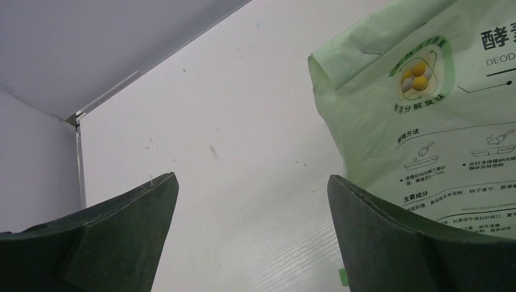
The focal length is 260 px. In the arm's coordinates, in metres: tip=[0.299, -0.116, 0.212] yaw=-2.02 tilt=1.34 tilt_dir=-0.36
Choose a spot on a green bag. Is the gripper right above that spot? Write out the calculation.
Green bag: pixel (412, 74)
Going straight down, the gripper lands at: (317, 228)
Offset right in the picture ≈ 0.096 m
Offset up in the picture ≈ 0.062 m
Picture right, in the arm's axes = (cos(yaw), sin(yaw)) = (cos(-2.02), sin(-2.02)) = (-0.434, -0.901)
Picture up, in the arm's axes = (-sin(yaw), cos(yaw)) = (0.901, -0.434)
Move = offset right × picture right + offset up × picture up = 0.096 × (-0.434, -0.901) + 0.062 × (0.901, -0.434) = (0.014, -0.113) m
Goal = tip + move = (0.299, -0.116) + (0.014, -0.113) = (0.313, -0.229) m
Distance to move = √(0.014² + (-0.113)²) = 0.114 m
Lined up (within 0.02 m)? 0.114 ≥ 0.02, so no
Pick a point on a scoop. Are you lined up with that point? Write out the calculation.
Scoop: pixel (495, 141)
Going straight down, the gripper lands at: (317, 228)
Offset right in the picture ≈ 0.143 m
Offset up in the picture ≈ 0.030 m
Picture right, in the arm's axes = (cos(yaw), sin(yaw)) = (cos(-2.02), sin(-2.02)) = (-0.434, -0.901)
Picture up, in the arm's axes = (-sin(yaw), cos(yaw)) = (0.901, -0.434)
Move = offset right × picture right + offset up × picture up = 0.143 × (-0.434, -0.901) + 0.030 × (0.901, -0.434) = (-0.035, -0.142) m
Goal = tip + move = (0.299, -0.116) + (-0.035, -0.142) = (0.264, -0.258) m
Distance to move = √((-0.035)² + (-0.142)²) = 0.146 m
Lined up (within 0.02 m)? 0.146 ≥ 0.02, so no
